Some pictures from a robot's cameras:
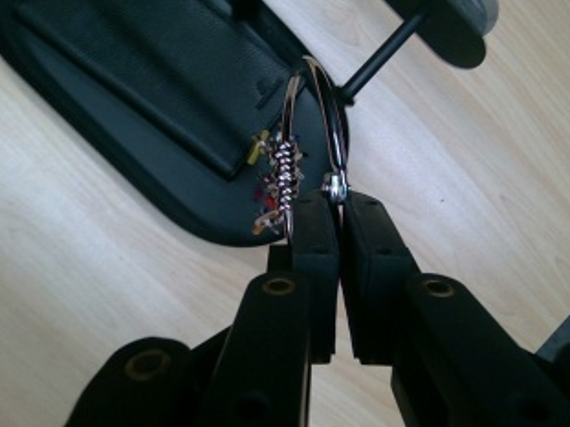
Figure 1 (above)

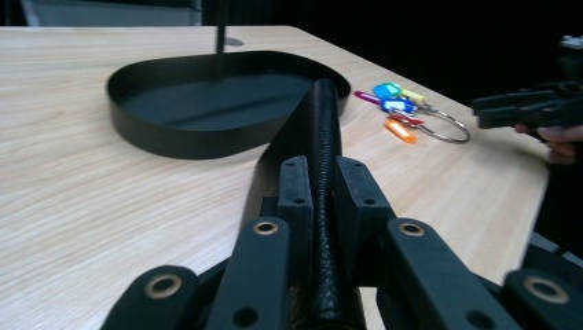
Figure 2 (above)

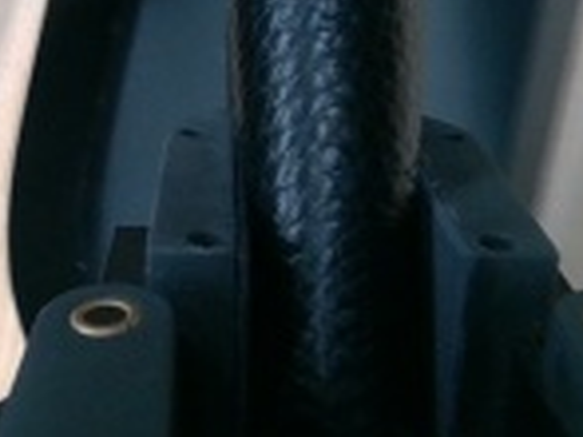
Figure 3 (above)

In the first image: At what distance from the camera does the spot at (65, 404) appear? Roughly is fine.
31 centimetres

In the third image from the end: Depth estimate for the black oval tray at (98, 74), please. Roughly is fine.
28 centimetres

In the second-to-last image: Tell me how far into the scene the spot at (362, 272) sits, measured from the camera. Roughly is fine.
8 centimetres

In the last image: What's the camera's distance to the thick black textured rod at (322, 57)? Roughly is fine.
9 centimetres

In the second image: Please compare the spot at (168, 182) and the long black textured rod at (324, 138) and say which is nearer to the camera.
The long black textured rod at (324, 138)

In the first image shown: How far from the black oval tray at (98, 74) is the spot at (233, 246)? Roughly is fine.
16 centimetres

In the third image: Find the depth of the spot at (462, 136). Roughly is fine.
11 centimetres

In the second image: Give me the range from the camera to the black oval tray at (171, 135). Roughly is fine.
24 centimetres

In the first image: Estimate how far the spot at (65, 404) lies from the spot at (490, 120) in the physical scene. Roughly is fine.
41 centimetres

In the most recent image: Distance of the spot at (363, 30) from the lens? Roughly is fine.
9 centimetres

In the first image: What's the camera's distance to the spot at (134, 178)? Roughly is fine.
30 centimetres

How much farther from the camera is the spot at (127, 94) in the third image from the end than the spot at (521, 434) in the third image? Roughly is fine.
20 centimetres

